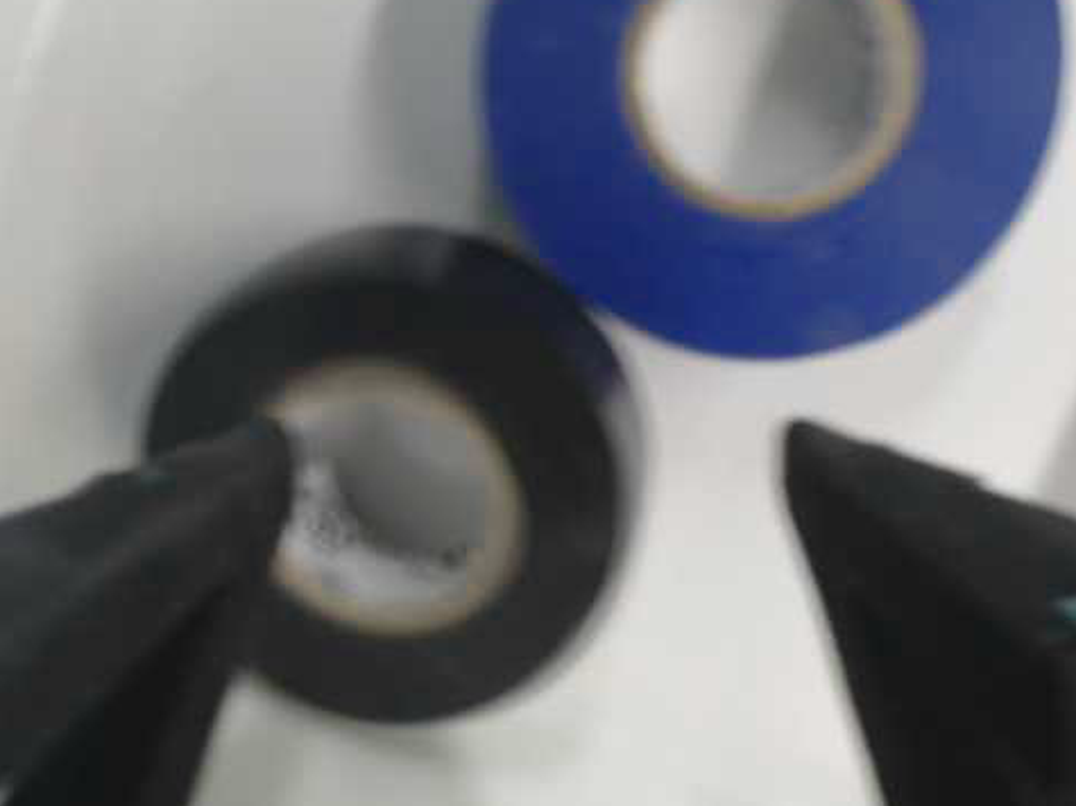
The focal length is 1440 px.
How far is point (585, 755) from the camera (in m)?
0.218
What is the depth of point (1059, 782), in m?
0.099
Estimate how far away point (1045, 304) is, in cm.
20.5
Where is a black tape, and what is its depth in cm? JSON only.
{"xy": [445, 306], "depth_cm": 17.0}
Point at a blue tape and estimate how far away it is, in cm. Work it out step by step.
Position in the image: (728, 284)
Endpoints: (488, 108), (1054, 108)
Apparent size = 1054 - 488 = 566 px
True size ≈ 7.2 cm
Depth = focal length · true size / apparent size = 1440 · 7.2 / 566 = 18.3 cm
